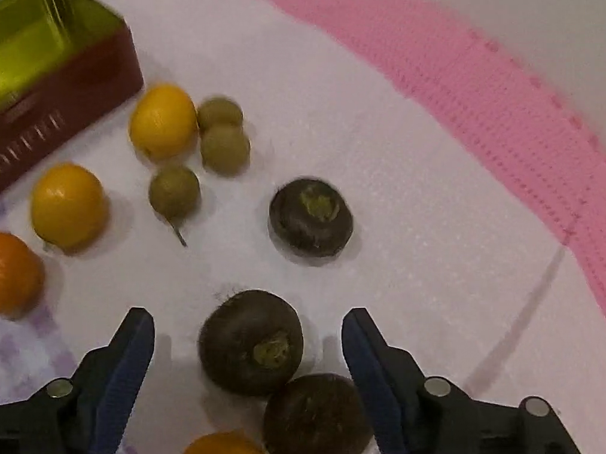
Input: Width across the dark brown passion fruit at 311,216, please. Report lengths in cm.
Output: Best guess: 3.8 centimetres.
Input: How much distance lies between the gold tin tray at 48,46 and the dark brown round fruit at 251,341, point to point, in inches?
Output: About 11.1 inches, straight-line.
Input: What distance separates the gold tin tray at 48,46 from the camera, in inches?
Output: It's roughly 9.9 inches from the lens.
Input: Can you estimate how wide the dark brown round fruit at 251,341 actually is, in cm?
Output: 4.0 centimetres, roughly.
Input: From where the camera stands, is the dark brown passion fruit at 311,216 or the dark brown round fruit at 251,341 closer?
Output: Closer: the dark brown round fruit
